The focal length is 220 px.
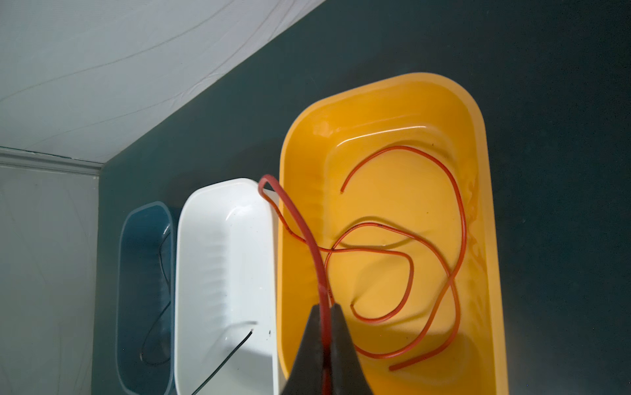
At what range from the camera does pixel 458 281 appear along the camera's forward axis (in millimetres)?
186

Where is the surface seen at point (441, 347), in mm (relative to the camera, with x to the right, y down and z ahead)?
(95, 122, 183)

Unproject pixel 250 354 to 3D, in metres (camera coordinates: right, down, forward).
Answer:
(-0.100, 0.202, 0.290)

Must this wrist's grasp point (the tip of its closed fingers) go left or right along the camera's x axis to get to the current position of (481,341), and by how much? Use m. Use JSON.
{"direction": "right", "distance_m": 0.111}

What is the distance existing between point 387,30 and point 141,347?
55.7cm

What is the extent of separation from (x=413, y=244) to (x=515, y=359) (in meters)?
0.10

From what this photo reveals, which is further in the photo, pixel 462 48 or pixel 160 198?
pixel 160 198

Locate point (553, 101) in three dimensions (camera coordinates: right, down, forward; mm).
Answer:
(175, -64, 171)

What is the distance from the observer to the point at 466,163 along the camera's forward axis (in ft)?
0.57

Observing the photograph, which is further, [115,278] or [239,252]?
[115,278]

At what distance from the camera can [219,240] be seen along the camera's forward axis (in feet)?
1.07

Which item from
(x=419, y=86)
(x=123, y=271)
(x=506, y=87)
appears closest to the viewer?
(x=419, y=86)

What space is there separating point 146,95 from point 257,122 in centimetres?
27.2

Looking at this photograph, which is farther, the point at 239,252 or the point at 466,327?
the point at 239,252

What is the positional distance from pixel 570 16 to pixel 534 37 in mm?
23

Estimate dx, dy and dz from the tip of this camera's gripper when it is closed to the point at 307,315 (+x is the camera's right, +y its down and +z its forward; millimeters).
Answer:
(-18, 66, 127)

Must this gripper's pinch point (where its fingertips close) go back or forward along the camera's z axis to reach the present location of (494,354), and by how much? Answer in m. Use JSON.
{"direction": "forward", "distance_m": 0.029}

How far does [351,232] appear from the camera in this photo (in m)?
0.24

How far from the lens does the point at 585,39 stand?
0.17 metres

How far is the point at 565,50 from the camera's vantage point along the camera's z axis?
17.0cm

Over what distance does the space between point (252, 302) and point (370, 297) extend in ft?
0.55

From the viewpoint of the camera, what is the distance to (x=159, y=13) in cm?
29.4

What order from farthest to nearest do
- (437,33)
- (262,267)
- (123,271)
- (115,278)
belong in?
(115,278) > (123,271) > (262,267) > (437,33)

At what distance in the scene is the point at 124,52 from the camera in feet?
1.11

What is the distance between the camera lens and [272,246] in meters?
0.21

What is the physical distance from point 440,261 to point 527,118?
128mm

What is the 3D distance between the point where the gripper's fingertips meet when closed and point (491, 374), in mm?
116
